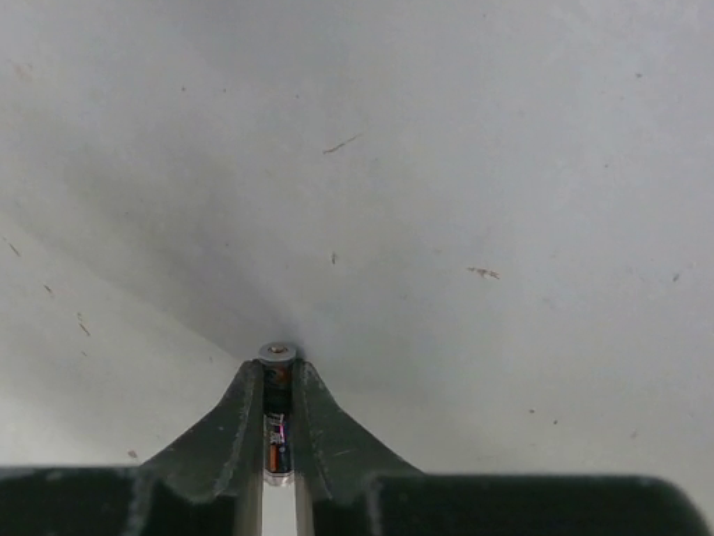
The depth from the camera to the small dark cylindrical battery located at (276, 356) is 143 mm.
